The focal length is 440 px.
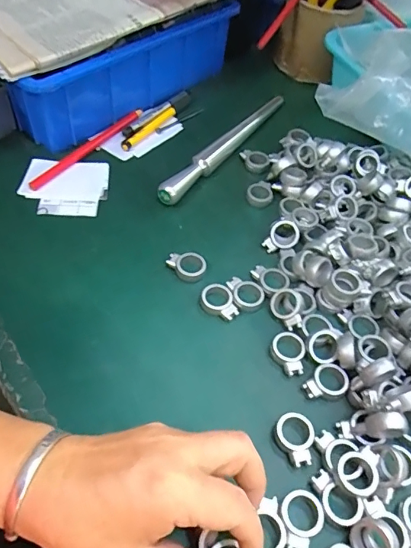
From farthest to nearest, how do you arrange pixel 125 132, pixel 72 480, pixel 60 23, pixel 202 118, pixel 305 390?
pixel 202 118
pixel 125 132
pixel 60 23
pixel 305 390
pixel 72 480

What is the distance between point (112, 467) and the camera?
0.712 feet

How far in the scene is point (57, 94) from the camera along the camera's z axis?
1.339 ft

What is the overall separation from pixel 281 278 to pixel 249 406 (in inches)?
4.50

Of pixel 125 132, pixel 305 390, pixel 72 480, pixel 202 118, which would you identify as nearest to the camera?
pixel 72 480

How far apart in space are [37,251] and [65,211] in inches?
1.93

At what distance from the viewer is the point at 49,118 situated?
44.0 centimetres

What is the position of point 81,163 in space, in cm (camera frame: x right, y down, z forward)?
(-12.7, -11.4, 45.1)

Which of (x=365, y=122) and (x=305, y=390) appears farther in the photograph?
(x=365, y=122)

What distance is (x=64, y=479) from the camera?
8.42 inches

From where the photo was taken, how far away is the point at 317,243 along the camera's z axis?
38.9 centimetres

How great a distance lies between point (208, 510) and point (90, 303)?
0.198 m

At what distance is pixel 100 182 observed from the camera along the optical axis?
437 millimetres

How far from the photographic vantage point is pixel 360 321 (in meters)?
0.366

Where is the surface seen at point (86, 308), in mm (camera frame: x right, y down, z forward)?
(-96, 28, 357)

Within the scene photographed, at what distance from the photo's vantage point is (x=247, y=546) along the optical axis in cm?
22.7

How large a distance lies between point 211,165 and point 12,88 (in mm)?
201

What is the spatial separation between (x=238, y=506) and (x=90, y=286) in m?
0.215

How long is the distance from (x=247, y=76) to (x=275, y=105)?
8.3 cm

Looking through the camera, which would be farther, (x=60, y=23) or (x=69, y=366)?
(x=60, y=23)

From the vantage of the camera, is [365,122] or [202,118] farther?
[202,118]

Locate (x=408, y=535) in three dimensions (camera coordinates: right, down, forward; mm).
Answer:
(123, 159, 267)

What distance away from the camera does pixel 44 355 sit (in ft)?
1.076
